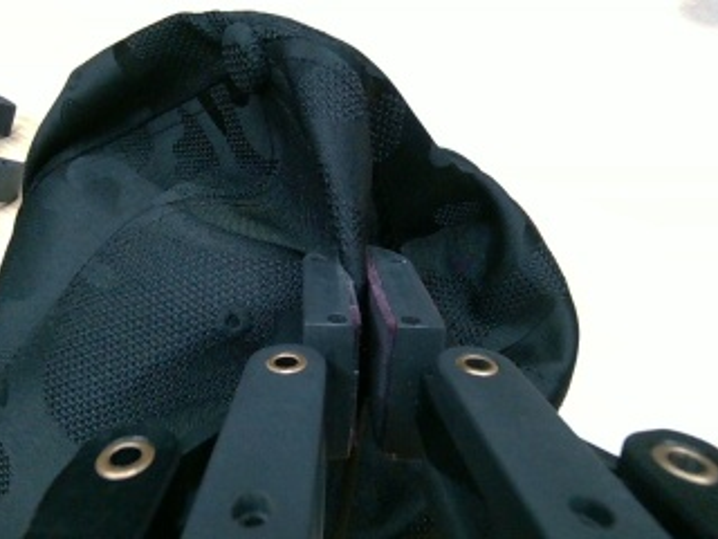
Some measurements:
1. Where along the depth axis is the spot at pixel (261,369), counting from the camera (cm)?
7.1 centimetres.
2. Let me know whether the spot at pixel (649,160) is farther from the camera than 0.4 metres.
No.
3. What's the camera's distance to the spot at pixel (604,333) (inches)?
8.0 inches.
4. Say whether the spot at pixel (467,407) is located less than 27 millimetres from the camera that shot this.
No.
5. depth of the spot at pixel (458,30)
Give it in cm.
33.9 centimetres.
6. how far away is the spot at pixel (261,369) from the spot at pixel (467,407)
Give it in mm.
29 millimetres.
